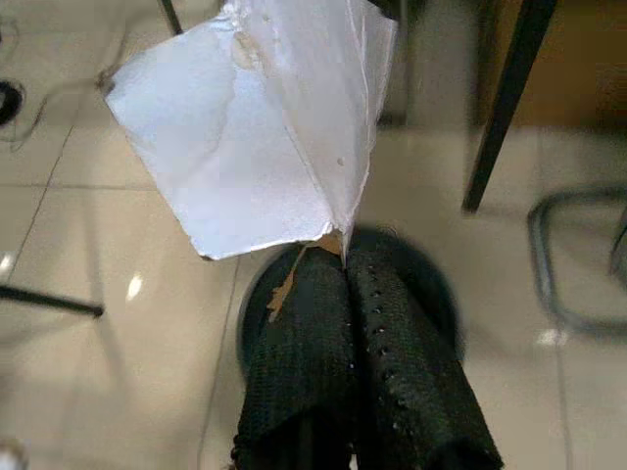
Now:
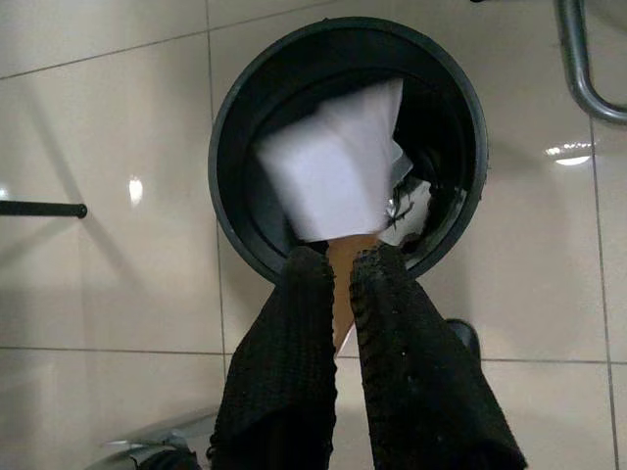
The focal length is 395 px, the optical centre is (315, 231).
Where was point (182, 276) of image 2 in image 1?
[175, 395]
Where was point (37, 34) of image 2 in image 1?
[113, 161]
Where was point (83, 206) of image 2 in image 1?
[100, 308]
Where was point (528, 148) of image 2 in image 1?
[503, 336]
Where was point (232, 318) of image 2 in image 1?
[213, 449]
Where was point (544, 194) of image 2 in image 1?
[515, 379]
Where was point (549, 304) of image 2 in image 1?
out of view
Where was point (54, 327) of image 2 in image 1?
[28, 425]
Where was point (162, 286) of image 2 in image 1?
[152, 401]
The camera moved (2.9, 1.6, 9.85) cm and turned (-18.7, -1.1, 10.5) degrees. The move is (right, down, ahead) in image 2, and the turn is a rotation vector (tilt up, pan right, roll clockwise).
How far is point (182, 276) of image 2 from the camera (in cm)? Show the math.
Match in image 1: (175, 395)
Lens distortion: small
Corrected for the turn = (175, 395) rotated by (18.7, 1.1, -10.5) degrees = (213, 277)
Shift in x = 213 − 182 = 31 px
Pixels from centre = 213 − 315 = -102 px
Depth = (focal length × move right − pixels from centre × move ahead) / shift = (395 × 2.9 − (-102) × 9.85) / 31 = (1145.5 − (-1004.7)) / 31 = 2150.2 / 31 = 69.4 cm
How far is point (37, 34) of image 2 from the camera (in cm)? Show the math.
Match in image 1: (113, 161)
Lens distortion: small
Corrected for the turn = (113, 161) rotated by (18.7, 1.1, -10.5) degrees = (80, 60)
Shift in x = 80 − 37 = 43 px
Pixels from centre = 80 − 315 = -235 px
Depth = (focal length × move right − pixels from centre × move ahead) / shift = (395 × 2.9 − (-235) × 9.85) / 43 = (1145.5 − (-2314.75)) / 43 = 3460.25 / 43 = 80.5 cm
